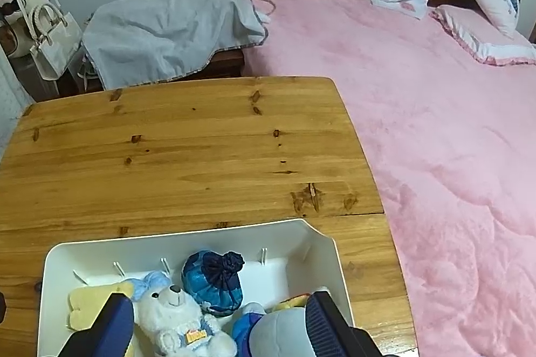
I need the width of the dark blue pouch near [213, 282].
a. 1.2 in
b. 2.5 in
b
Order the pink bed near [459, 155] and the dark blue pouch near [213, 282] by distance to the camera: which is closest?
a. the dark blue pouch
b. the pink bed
a
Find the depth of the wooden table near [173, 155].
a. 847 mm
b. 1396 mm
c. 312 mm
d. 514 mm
d
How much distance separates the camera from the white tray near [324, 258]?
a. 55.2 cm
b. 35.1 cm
b
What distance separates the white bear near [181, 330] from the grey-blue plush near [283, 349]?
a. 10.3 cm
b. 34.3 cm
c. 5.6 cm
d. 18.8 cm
a
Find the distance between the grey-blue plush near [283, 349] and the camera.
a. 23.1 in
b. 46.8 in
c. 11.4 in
c
